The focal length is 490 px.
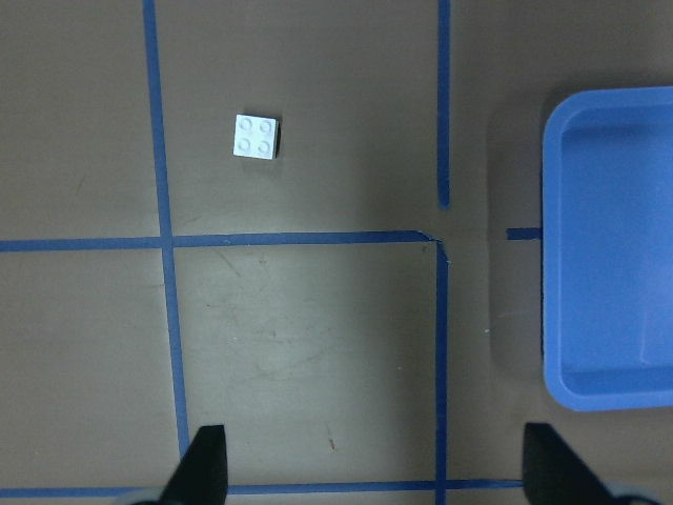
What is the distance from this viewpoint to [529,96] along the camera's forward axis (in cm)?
40.8

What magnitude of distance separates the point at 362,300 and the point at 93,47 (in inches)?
12.25

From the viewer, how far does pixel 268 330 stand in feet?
1.45

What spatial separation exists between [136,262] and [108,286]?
0.03m

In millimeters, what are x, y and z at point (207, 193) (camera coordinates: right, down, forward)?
(-114, -53, 423)

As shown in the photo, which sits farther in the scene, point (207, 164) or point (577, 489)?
point (207, 164)

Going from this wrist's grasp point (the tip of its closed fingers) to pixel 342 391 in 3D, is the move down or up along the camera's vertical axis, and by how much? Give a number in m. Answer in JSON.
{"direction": "down", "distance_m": 0.070}

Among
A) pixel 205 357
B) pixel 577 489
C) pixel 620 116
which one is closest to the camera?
pixel 577 489

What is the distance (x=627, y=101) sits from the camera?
1.226ft

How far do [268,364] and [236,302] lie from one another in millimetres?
65

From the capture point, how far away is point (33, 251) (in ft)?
1.41

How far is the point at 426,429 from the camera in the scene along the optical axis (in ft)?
1.50

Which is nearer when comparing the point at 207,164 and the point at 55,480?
the point at 207,164

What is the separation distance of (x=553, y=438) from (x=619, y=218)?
35.4cm

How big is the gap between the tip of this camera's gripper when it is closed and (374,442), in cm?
32.3

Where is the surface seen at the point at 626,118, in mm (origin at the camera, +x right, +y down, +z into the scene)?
(236, -112, 401)

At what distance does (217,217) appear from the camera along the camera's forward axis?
0.43 metres

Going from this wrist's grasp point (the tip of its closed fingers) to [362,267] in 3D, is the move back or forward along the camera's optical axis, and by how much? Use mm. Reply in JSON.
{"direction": "forward", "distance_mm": 273}

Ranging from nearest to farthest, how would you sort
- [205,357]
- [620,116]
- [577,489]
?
[577,489] → [620,116] → [205,357]

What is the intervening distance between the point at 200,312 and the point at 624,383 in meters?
0.38

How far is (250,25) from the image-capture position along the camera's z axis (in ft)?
1.31

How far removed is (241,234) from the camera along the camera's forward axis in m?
0.43

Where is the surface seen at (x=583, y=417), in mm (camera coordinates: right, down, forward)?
(228, 152, 455)

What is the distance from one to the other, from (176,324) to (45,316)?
0.12m

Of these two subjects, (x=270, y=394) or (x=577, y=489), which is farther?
(x=270, y=394)

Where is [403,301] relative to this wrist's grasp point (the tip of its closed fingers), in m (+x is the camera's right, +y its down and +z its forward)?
(0.045, -0.015, 0.277)

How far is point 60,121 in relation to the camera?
1.355 feet
